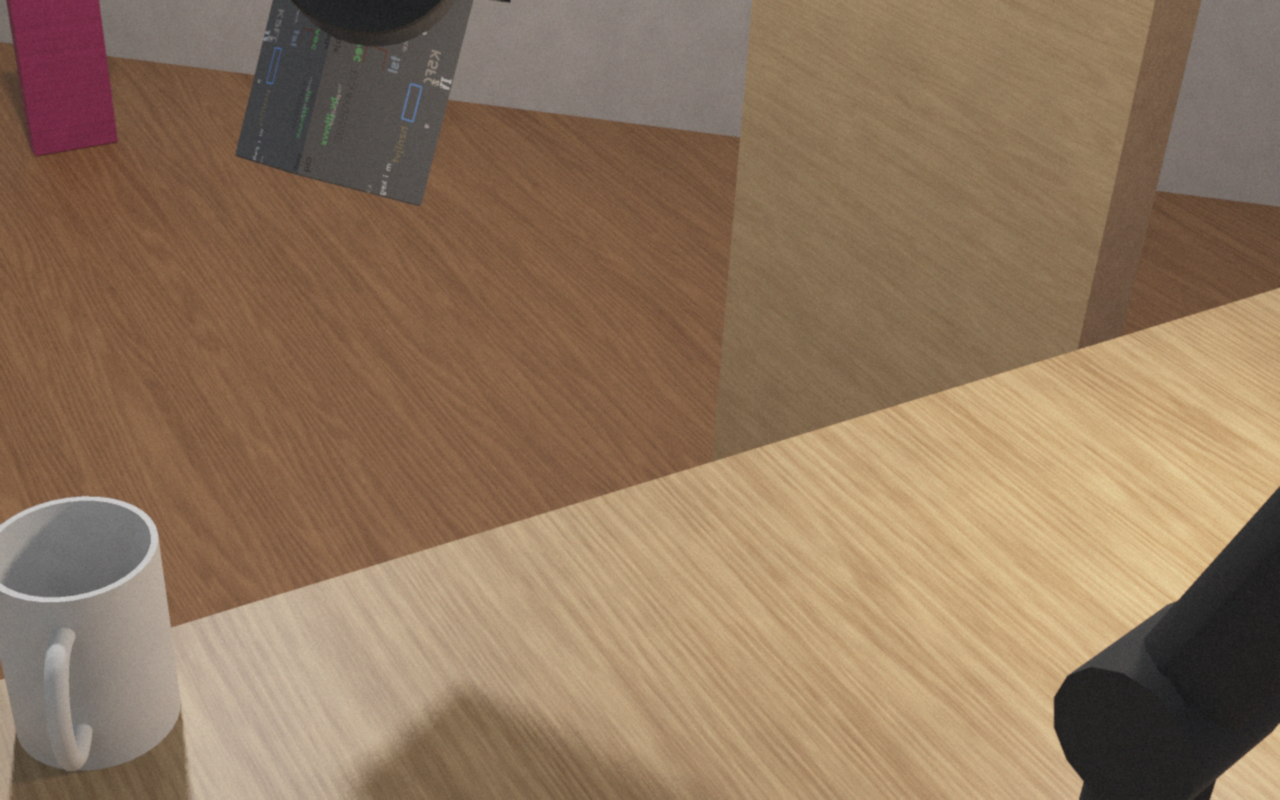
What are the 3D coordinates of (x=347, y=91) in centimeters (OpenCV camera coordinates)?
(-13.6, -14.4, 78.0)

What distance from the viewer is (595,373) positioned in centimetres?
282.8

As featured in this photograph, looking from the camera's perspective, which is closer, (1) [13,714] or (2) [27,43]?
(1) [13,714]

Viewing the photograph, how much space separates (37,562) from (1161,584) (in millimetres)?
587

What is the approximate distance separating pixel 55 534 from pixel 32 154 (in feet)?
9.44

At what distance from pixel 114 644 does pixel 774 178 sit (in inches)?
60.93

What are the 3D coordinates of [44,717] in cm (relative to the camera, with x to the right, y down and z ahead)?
(-26.8, 14.3, 75.5)

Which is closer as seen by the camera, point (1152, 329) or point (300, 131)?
point (300, 131)

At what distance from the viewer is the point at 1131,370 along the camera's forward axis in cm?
111.4

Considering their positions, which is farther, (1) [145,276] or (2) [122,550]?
(1) [145,276]

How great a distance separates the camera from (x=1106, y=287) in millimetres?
1730

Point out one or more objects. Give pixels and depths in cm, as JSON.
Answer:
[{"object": "mug", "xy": [86, 633], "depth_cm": 72.9}]

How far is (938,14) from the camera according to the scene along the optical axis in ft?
5.97

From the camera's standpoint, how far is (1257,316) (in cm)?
118.4

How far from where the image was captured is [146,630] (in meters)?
0.75

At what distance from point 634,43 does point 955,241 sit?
185.0 cm

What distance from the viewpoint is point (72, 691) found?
74.4cm

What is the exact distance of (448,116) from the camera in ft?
12.10
